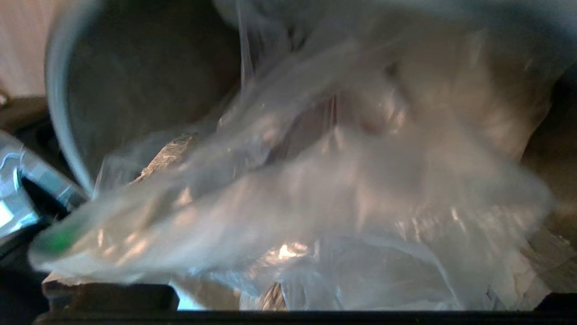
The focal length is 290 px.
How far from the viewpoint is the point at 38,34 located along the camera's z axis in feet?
1.860

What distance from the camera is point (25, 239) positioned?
1.249ft

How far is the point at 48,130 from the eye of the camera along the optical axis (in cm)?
32.3

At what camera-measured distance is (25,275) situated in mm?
354
